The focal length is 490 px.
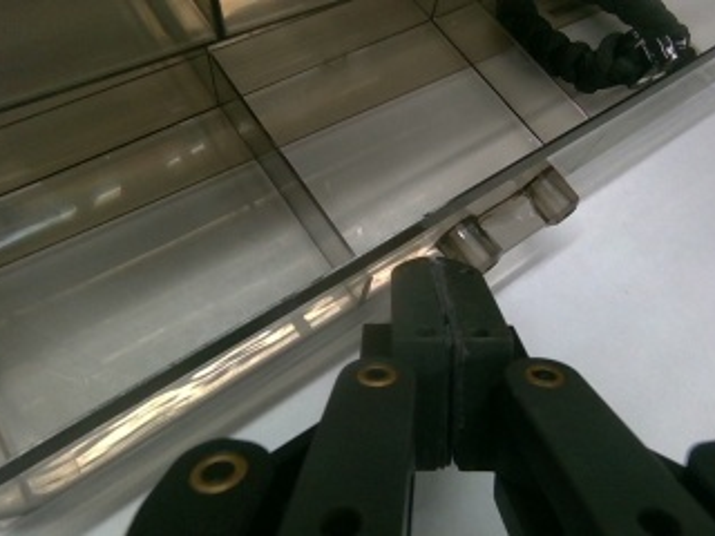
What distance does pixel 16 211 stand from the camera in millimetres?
116

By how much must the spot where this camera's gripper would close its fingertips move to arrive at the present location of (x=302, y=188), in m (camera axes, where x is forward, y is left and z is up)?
(0.015, 0.031, 0.028)

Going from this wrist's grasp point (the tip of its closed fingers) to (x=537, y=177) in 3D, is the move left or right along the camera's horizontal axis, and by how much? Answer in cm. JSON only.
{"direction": "right", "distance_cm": 2.2}

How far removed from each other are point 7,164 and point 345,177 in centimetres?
8.1

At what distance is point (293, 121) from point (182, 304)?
0.06m

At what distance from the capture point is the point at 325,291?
3.61 inches

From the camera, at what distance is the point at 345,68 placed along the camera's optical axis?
0.14 m

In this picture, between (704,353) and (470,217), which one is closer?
(470,217)

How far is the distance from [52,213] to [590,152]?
0.14 metres

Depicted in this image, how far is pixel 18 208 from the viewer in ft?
0.38

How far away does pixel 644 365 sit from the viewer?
0.12 metres

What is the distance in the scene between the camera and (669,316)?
0.12 meters

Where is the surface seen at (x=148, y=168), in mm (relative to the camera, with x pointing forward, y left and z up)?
(124, 52, 25)

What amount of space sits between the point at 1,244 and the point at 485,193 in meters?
0.11

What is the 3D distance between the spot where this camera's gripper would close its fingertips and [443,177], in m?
0.04

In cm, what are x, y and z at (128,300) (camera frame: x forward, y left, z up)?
(11.2, 5.1, -0.7)

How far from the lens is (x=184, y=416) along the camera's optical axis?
0.10 m

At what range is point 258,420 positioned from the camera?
3.86 inches

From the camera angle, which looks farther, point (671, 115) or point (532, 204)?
point (671, 115)

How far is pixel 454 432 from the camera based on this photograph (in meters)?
0.07

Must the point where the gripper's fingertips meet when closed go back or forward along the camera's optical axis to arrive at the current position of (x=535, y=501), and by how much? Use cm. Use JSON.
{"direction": "back", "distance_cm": 5.3}

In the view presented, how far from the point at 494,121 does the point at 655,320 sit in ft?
0.24

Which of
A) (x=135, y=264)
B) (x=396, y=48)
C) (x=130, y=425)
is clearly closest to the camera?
(x=130, y=425)

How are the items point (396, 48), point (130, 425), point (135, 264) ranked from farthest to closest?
point (396, 48) > point (135, 264) > point (130, 425)

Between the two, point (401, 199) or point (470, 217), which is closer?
point (470, 217)

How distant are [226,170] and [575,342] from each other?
9.9 cm

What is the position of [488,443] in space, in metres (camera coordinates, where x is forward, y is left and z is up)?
(0.070, -0.019, -0.026)
